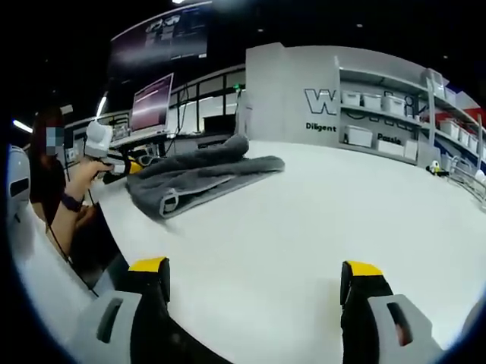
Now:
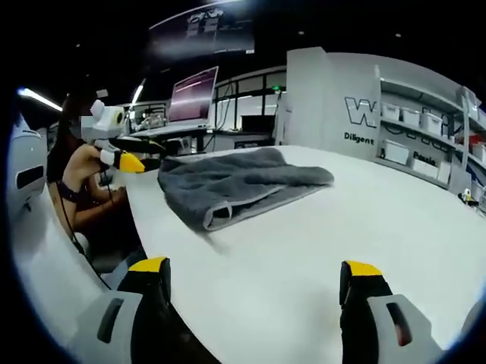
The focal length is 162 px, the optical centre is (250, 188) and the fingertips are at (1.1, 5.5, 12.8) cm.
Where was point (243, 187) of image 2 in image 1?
[196, 180]
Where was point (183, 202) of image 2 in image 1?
[143, 199]
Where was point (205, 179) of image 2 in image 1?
[164, 177]
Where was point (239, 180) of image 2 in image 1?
[193, 174]
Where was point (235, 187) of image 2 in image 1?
[189, 181]
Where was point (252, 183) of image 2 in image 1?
[205, 175]
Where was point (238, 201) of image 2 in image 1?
[188, 191]
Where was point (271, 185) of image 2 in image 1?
[222, 176]
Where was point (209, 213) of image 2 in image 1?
[162, 202]
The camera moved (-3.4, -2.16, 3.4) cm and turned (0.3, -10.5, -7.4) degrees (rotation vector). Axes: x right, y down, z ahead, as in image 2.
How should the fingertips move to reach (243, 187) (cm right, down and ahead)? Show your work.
Same point in image 1: (196, 180)
Lens distortion: too large to triangulate
Depth by eye ≈ 28.0 cm
Right of the camera = (x - centre x) · depth / focal length = (243 - 250) · 28.0 / 162 = -1.2 cm
Down from the camera = (y - centre y) · depth / focal length = (187 - 188) · 28.0 / 162 = -0.2 cm
From the fingertips = (right, down, depth) - fingertips = (-1.2, -0.2, 28.0) - (1.1, 5.5, 12.8) = (-2.3, -5.7, 15.2) cm
Between the fingers? no
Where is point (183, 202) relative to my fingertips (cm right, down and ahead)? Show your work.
Same point in image 1: (143, 199)
Lens distortion: too large to triangulate
Depth by eye ≈ 20.9 cm
Right of the camera ≈ -9.3 cm
Down from the camera ≈ 2.0 cm
From the fingertips = (right, down, depth) - fingertips = (-9.3, 2.0, 20.9) - (1.1, 5.5, 12.8) = (-10.4, -3.5, 8.1) cm
Between the fingers? no
